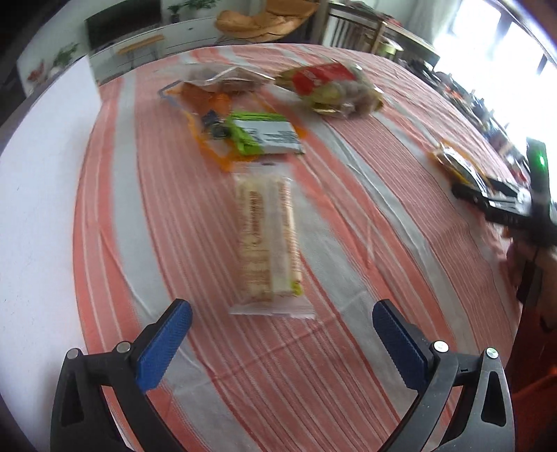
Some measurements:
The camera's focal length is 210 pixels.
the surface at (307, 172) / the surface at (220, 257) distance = 4 in
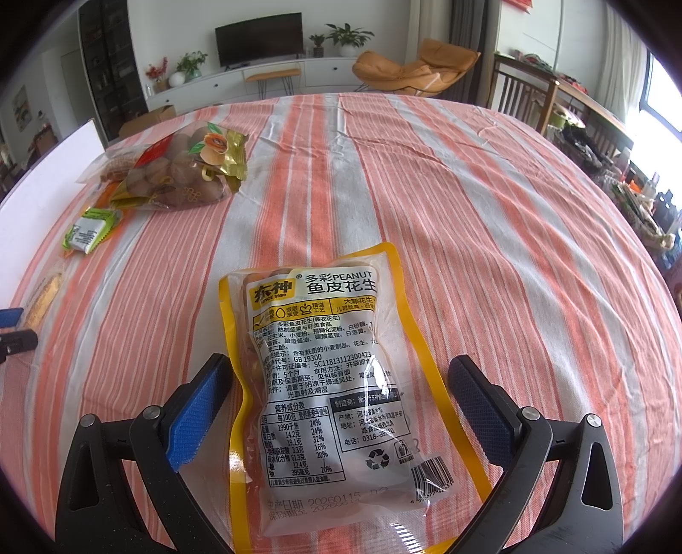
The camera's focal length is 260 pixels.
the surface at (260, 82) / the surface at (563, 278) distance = 106 in
